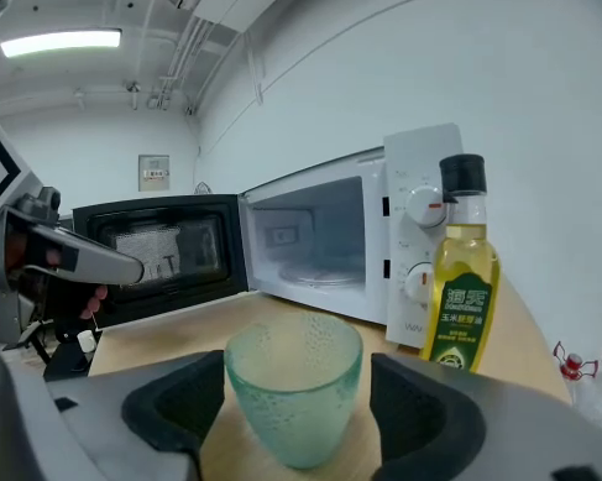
What's the z-distance of the white microwave at <333, 245> from the camera? (Unit: centimeters) Digits only. 57.9
Need the farther of the spot at pixel <284, 220> and the yellow oil bottle at <459, 278> from the camera. spot at pixel <284, 220>
Which is the far one, the spot at pixel <168, 176> or the spot at pixel <375, 303>? spot at pixel <168, 176>
Is the distance from the camera to the spot at pixel <305, 395> smaller than the distance from the camera to the spot at pixel <459, 205>? Yes
please estimate depth for the spot at pixel <246, 351>
(Unit: centimeters) Digits only. 9.0
